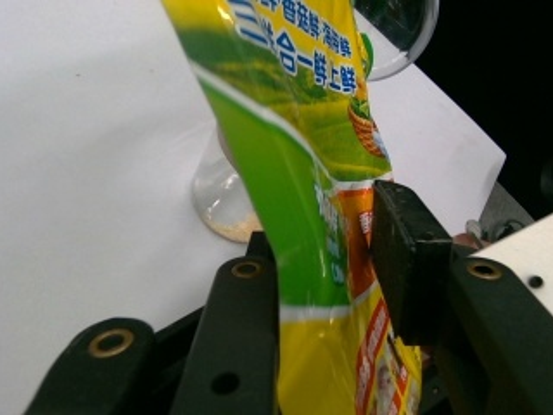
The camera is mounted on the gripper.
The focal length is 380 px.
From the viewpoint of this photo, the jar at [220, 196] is 11.3 inches away.
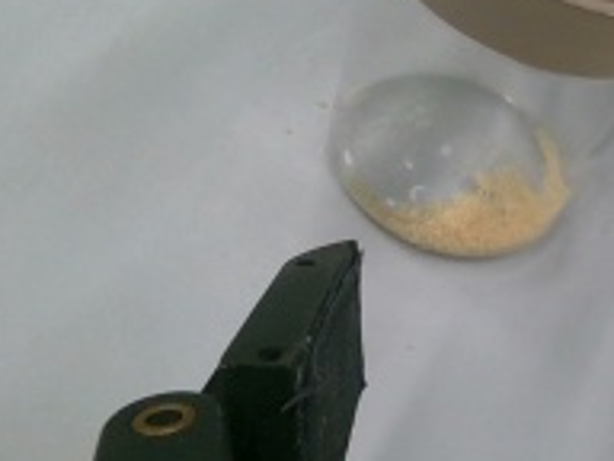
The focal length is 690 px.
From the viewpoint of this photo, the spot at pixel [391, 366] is 7.1 inches away.
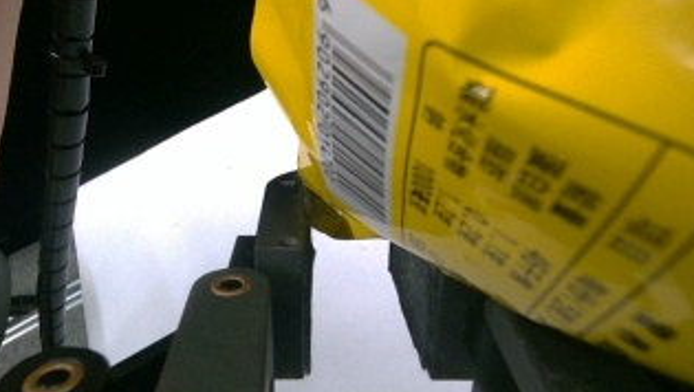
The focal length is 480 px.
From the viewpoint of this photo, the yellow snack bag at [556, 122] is 2.0 inches away.
